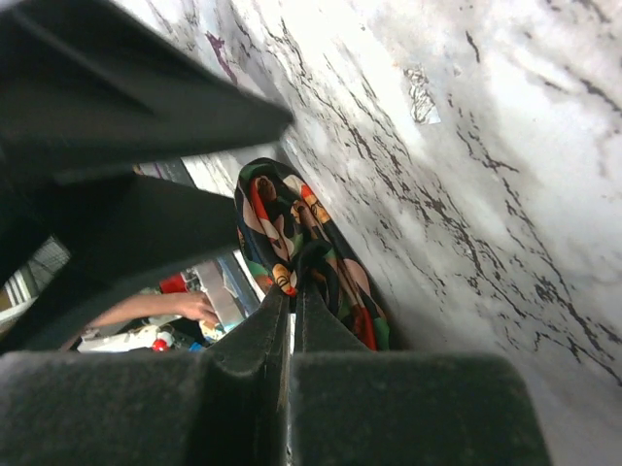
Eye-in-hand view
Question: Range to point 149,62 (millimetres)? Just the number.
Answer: 120

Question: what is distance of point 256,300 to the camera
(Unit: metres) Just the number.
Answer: 0.356

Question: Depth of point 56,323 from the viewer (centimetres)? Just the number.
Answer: 14.4

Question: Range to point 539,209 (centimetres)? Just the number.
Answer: 6.2

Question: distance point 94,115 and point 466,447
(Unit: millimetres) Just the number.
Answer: 112

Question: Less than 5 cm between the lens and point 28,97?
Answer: No

